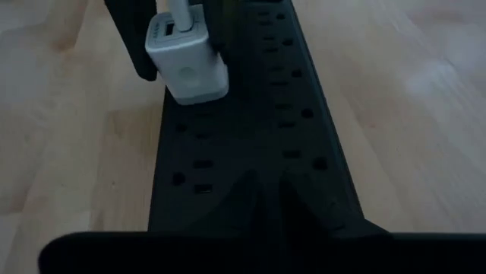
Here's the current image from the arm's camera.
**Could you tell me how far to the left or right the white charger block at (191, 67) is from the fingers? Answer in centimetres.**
Roughly 3.6 cm to the left for the white charger block at (191, 67).

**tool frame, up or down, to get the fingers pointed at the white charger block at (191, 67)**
To aim directly at the white charger block at (191, 67), the end effector must shift, in its own frame, up.

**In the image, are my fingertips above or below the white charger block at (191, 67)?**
The fingertips appear below the white charger block at (191, 67) in the image.

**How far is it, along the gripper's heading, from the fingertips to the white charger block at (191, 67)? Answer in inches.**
Looks like 1.2 in.

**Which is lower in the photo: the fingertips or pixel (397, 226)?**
In the photo, pixel (397, 226) appears lower than the fingertips.

